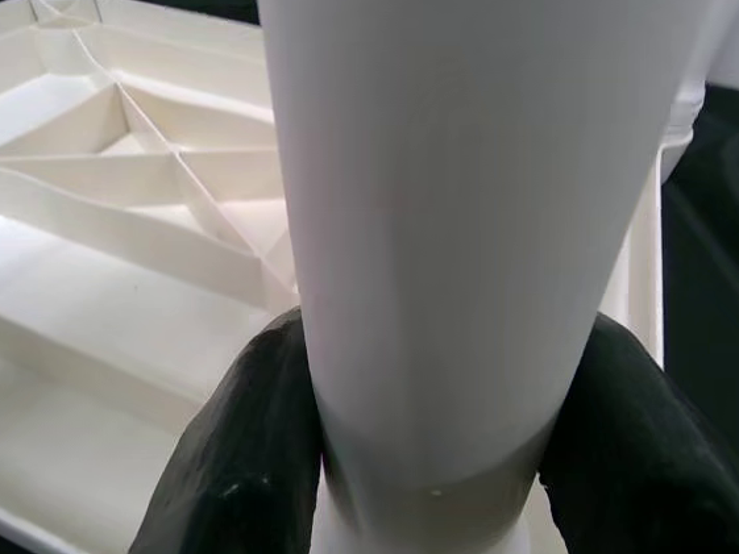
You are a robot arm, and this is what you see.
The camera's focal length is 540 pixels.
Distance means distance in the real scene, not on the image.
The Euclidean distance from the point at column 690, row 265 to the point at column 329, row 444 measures 30.9 cm.
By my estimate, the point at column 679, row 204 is 35.6 cm from the camera.
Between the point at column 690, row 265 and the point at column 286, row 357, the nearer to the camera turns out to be the point at column 286, row 357.
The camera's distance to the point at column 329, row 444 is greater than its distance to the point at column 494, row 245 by 2.0 cm.
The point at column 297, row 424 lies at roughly 6.2 cm from the camera.
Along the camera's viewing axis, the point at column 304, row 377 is 6.8 cm out.
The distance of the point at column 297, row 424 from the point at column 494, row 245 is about 3.1 cm.
